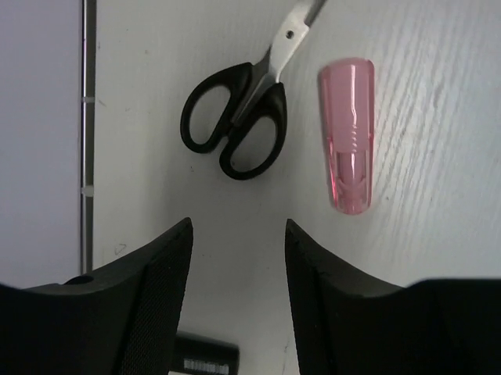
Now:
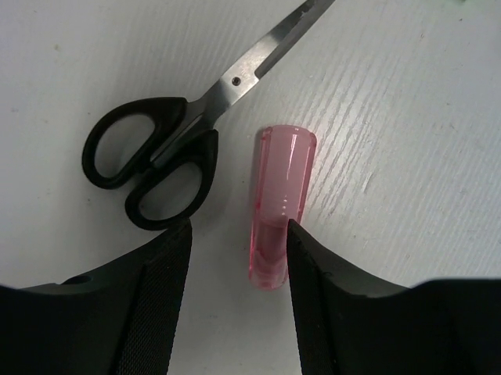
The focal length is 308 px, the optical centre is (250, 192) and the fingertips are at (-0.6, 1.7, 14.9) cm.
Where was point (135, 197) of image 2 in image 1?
[226, 155]
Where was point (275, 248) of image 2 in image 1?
[355, 173]
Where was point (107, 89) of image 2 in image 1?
[188, 74]
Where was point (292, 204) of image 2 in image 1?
[362, 132]
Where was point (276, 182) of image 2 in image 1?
[343, 114]
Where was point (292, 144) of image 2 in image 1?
[352, 76]
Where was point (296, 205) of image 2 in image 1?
[366, 132]
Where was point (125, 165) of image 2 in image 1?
[213, 131]
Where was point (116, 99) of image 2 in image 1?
[196, 80]
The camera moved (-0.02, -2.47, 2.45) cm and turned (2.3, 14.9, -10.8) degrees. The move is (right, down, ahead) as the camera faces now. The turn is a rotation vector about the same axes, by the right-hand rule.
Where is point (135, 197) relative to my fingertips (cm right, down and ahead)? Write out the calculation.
Match in image 1: (226, 155)
Lens distortion: small
Corrected for the turn = (226, 155) rotated by (-2.3, -14.9, 10.8) degrees = (149, 154)
Disparity in y = 154 - 197 = -43 px
Pixels from centre = 154 - 192 = -38 px
Depth = (focal length * move down - pixels from centre * move ahead) / disparity = (308 * (-2.47) - (-38) * 2.45) / (-43) = (-760.76 - (-93.1)) / (-43) = -667.66 / (-43) = 15.5 cm
Right of the camera = (x - centre x) * depth / focal length = (135 - 250) * 15.5 / 308 = -5.8 cm
Down from the camera = (y - centre y) * depth / focal length = (197 - 192) * 15.5 / 308 = 0.3 cm
Offset = (right, down, depth) - fingertips = (-5.8, 0.3, 15.5) - (-0.6, 1.7, 14.9) = (-5.2, -1.4, 0.6) cm
Between the fingers? no
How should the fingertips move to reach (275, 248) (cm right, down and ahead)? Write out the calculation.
Match in image 1: (355, 173)
Lens distortion: small
Corrected for the turn = (355, 173) rotated by (-2.3, -14.9, 10.8) degrees = (272, 198)
Disparity in y = 198 - 248 = -50 px
Pixels from centre = 198 - 192 = 6 px
Depth = (focal length * move down - pixels from centre * move ahead) / disparity = (308 * (-2.47) - 6 * 2.45) / (-50) = (-760.76 - 14.7) / (-50) = -775.46 / (-50) = 15.5 cm
Right of the camera = (x - centre x) * depth / focal length = (275 - 250) * 15.5 / 308 = 1.3 cm
Down from the camera = (y - centre y) * depth / focal length = (248 - 192) * 15.5 / 308 = 2.8 cm
Offset = (right, down, depth) - fingertips = (1.3, 2.8, 15.5) - (-0.6, 1.7, 14.9) = (1.9, 1.1, 0.6) cm
Between the fingers? maybe
